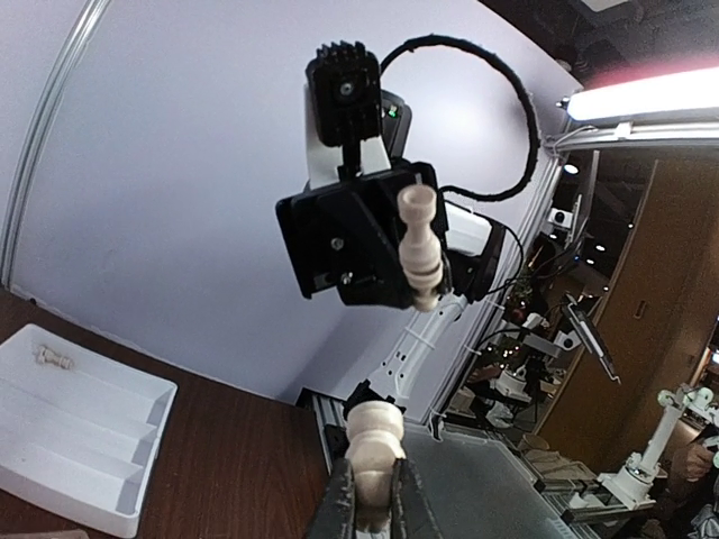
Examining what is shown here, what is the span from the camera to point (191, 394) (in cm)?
57.4

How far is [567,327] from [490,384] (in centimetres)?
50.5

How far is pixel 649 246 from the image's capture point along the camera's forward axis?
2.410 m

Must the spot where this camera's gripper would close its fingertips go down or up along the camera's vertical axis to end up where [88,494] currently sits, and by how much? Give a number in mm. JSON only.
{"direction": "down", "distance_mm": 175}

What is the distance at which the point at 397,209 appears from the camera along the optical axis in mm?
191

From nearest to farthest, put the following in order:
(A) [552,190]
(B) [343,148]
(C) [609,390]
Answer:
(B) [343,148]
(A) [552,190]
(C) [609,390]

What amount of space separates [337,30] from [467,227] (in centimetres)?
47.2

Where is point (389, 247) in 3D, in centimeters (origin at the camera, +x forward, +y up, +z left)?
(16.9, 1.5, -0.9)

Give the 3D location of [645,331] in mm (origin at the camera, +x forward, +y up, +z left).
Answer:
(2274, -376, -2032)

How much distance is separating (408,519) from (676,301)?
3030 millimetres

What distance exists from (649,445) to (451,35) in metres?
1.101

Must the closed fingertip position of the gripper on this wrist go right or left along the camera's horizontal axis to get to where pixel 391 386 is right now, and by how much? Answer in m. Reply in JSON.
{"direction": "right", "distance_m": 0.030}

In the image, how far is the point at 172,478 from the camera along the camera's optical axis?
380 millimetres

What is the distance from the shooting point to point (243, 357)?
0.718 meters

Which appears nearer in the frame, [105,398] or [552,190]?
[105,398]

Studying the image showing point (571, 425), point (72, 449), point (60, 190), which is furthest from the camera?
point (571, 425)

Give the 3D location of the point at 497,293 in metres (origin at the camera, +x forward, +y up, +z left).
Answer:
(0.827, -0.029, -0.288)

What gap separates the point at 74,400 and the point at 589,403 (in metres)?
3.110

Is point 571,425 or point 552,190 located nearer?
point 552,190

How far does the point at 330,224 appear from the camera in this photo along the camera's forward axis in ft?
0.647

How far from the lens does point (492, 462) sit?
2.574ft

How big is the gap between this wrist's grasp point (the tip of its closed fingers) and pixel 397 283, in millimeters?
95

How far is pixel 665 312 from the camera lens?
7.136 ft

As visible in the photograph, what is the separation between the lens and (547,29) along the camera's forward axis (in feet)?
6.829

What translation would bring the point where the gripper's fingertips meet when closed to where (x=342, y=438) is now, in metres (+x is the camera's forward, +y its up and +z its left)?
(0.546, -0.230, 0.052)

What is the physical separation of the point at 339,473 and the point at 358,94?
0.168 metres

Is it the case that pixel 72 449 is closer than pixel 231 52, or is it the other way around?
pixel 72 449
